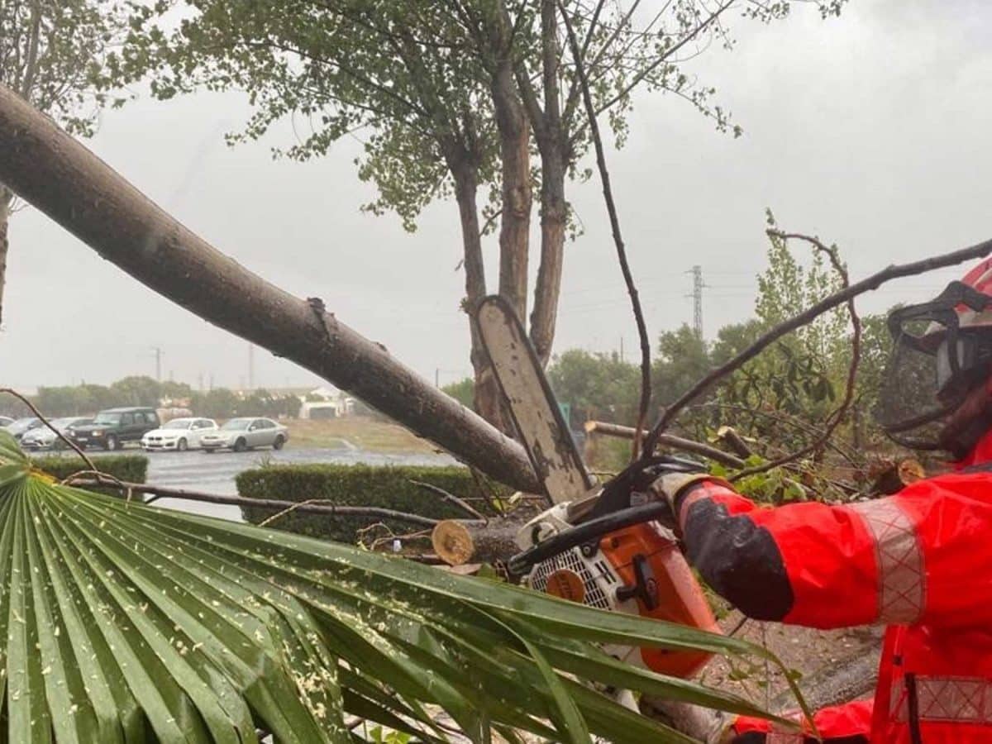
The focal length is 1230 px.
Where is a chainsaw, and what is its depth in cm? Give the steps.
Position in the image: (590, 512)
Edges: (477, 307), (685, 676)
Apparent span = √((685 - 477)² + (676 - 307)²) = 424 px
Actual span ≈ 70.0 cm
Distance = focal length · actual span / apparent span = 1230 · 70.0 / 424 = 203.1 cm
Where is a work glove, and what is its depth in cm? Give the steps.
Position in the image: (676, 479)
Edges: (650, 487), (721, 478)
Apparent span = √((721 - 650)² + (487 - 478)²) = 72 px
Actual span ≈ 11.7 cm
Distance = focal length · actual span / apparent span = 1230 · 11.7 / 72 = 199.9 cm
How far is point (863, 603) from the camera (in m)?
1.812
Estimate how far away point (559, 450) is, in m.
2.257
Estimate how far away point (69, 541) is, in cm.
168.9
